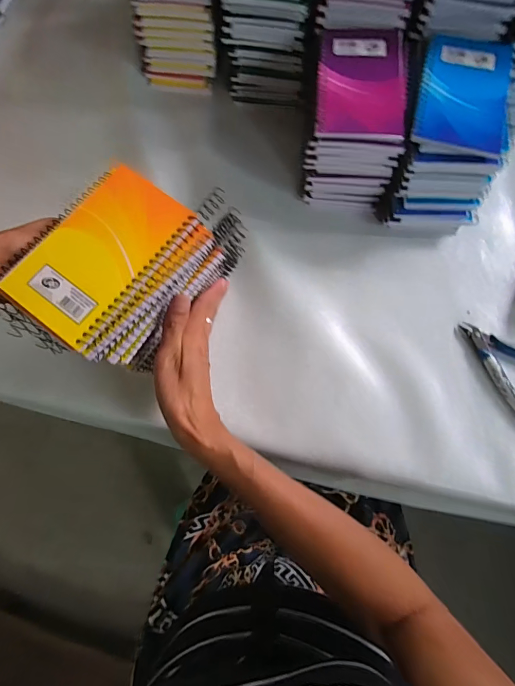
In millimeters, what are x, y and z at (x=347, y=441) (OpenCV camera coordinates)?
(91, 99, 378)

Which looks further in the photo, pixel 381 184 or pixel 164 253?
pixel 381 184

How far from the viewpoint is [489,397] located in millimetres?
386

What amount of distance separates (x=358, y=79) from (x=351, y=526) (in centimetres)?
41.7

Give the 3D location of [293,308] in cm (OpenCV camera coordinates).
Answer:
(4.0, -3.9, 40.3)

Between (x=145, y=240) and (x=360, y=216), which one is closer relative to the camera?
(x=145, y=240)

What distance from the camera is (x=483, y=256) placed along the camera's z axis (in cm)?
42.6

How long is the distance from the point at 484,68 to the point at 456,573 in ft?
4.463

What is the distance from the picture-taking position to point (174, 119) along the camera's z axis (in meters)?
0.472

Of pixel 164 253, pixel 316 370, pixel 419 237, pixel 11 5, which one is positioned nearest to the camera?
pixel 164 253

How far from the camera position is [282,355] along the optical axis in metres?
0.390

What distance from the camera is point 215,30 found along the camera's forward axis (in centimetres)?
41.0

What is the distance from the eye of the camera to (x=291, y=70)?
441 millimetres

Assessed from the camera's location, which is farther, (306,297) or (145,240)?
(306,297)

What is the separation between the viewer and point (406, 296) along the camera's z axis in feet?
1.375

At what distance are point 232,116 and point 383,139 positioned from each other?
9.02 inches

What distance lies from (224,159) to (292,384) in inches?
11.68

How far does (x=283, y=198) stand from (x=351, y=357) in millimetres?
213

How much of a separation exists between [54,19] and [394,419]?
2.362 ft

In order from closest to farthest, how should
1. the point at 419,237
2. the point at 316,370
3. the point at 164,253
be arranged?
the point at 164,253
the point at 316,370
the point at 419,237

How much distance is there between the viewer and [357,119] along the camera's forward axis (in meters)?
0.344

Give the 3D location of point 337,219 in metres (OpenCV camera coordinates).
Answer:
(0.097, -0.150, 0.437)

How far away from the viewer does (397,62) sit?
355 millimetres
